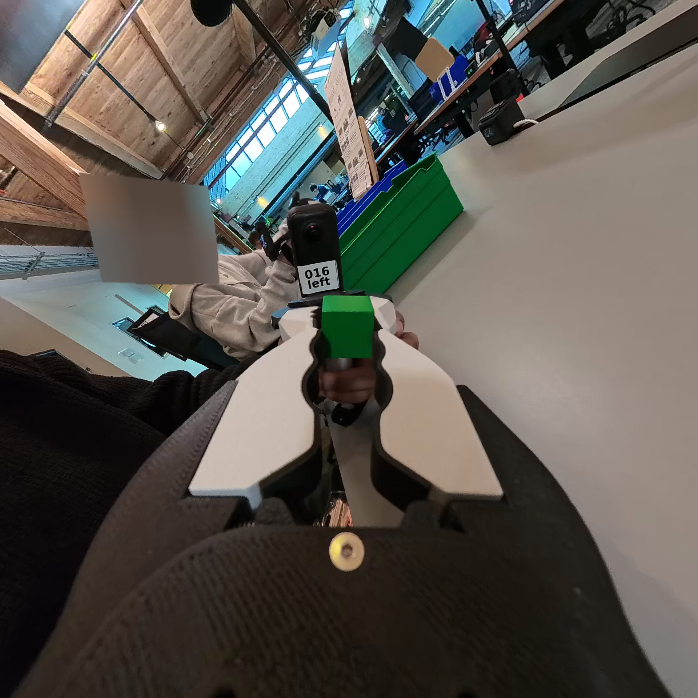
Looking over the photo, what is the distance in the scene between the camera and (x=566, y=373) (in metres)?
0.183

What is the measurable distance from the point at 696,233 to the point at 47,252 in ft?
19.098

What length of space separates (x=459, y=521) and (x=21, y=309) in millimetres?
4763

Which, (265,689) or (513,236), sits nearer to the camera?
(265,689)

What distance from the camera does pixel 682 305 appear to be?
16.0 centimetres

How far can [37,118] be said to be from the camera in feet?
8.814

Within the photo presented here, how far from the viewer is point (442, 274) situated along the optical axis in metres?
0.399

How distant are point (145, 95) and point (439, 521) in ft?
18.828

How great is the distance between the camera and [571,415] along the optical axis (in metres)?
0.165

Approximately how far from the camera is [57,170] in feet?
4.948

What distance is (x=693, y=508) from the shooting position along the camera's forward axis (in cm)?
11.2

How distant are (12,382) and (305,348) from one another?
356 millimetres

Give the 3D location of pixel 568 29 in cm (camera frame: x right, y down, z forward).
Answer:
(122.5, -178.9, 163.8)

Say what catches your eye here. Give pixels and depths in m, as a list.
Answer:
- small black box (502, 120): 0.552 m
- cube (347, 328): 0.141 m

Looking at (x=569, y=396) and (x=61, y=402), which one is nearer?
(x=569, y=396)

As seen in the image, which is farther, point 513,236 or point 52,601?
point 513,236

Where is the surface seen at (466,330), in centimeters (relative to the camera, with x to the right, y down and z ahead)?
(11.4, -1.8, 28.4)

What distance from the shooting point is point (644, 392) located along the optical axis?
0.484ft
